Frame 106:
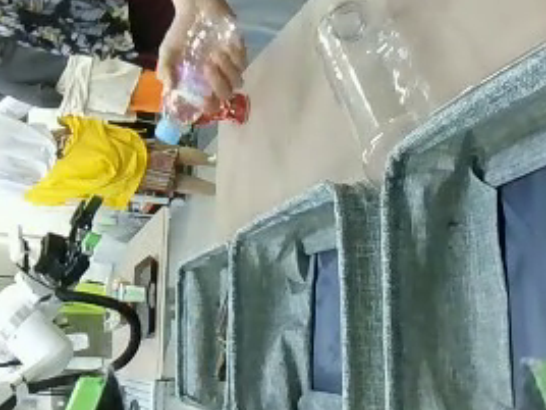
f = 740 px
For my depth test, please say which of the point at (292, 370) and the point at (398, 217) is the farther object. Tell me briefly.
The point at (292, 370), by depth.

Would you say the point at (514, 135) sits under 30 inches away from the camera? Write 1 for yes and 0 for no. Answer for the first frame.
1

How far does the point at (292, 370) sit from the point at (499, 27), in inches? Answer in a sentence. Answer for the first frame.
It comes to 17.6 inches.

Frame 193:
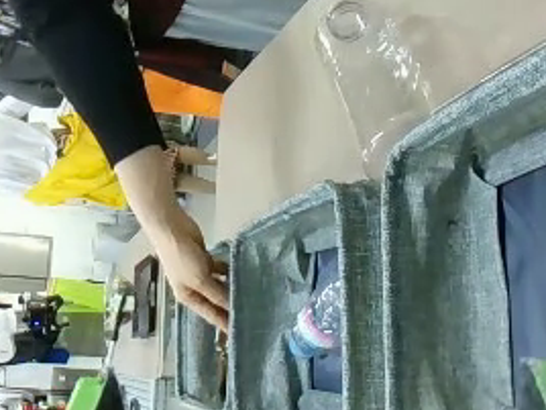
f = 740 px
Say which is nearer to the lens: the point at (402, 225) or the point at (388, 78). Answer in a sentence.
The point at (402, 225) is closer.

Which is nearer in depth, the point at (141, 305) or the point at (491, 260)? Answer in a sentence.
It looks like the point at (491, 260) is nearer.

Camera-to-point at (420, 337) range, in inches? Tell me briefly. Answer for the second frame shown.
Somewhere near 20.3 inches.

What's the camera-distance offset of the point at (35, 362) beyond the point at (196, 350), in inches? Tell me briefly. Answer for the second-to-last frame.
Estimated 7.9 inches.

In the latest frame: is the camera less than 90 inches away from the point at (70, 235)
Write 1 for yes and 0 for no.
0

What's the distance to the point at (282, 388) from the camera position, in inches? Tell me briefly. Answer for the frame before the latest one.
About 31.8 inches.

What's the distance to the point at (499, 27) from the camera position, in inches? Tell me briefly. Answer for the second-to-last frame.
Estimated at 21.6 inches.

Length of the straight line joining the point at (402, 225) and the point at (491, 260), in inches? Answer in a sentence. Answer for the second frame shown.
The distance is about 2.8 inches.

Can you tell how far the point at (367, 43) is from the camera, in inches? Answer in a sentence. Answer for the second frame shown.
It's about 30.4 inches away.

